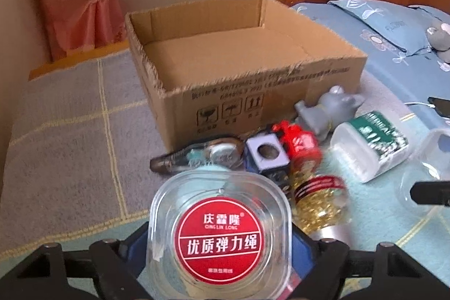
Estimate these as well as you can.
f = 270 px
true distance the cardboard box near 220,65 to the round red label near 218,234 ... 27.7 cm
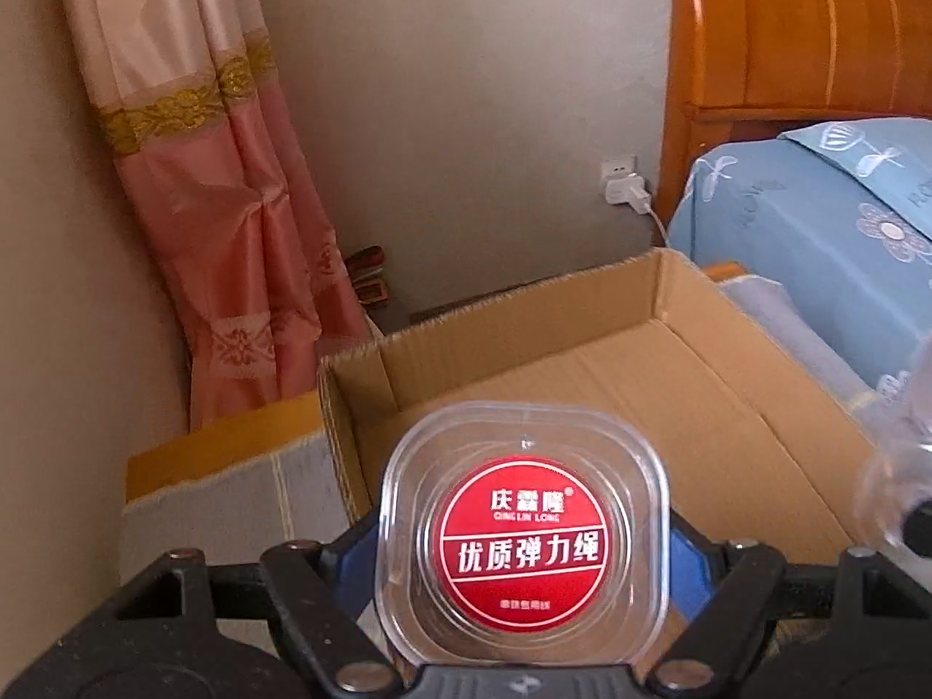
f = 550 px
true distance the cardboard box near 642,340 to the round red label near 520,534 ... 28.3 cm
